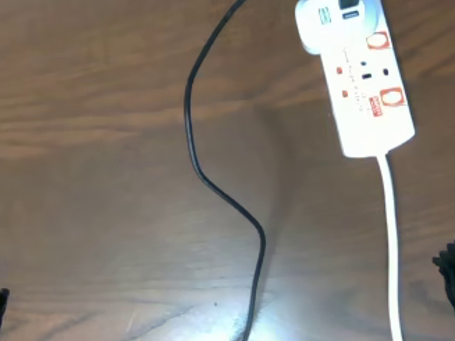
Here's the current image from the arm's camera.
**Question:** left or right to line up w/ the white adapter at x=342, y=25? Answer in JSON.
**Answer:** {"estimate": "right"}

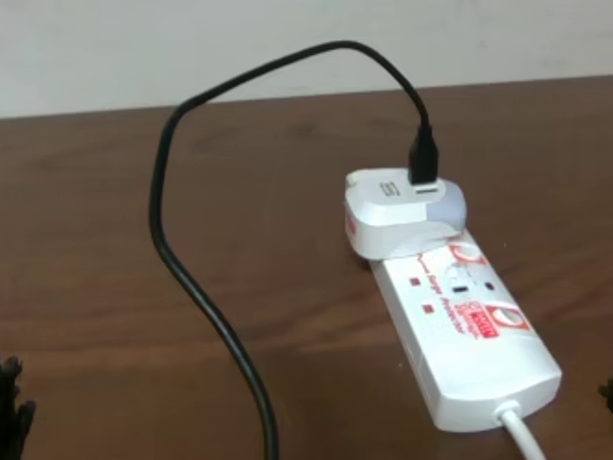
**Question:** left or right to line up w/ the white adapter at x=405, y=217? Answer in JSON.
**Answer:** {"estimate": "right"}

